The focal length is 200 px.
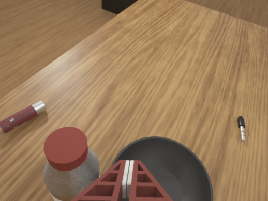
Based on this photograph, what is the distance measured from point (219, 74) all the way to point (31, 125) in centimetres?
39.3

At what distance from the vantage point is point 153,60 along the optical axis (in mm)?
466

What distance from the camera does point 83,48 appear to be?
464mm

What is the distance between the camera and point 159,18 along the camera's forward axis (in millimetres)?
603

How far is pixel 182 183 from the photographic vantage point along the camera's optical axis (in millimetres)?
281

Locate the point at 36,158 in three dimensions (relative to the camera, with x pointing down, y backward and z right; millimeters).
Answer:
(80, -289, -133)

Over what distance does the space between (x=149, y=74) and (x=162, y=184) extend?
0.23m

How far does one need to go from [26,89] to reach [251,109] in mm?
426

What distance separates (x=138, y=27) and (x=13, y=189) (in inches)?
17.92

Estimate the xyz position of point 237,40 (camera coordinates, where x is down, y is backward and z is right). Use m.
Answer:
(-0.177, -0.578, 0.302)

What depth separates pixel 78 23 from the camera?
1.75 metres

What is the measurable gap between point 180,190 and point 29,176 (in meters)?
0.20

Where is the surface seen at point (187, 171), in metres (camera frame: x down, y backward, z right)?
(0.099, -0.284, 0.074)

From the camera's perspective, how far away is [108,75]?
41.5cm

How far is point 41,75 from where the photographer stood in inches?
15.49

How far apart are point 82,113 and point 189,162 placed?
188 millimetres

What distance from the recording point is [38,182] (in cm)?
26.9

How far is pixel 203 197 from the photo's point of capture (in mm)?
255
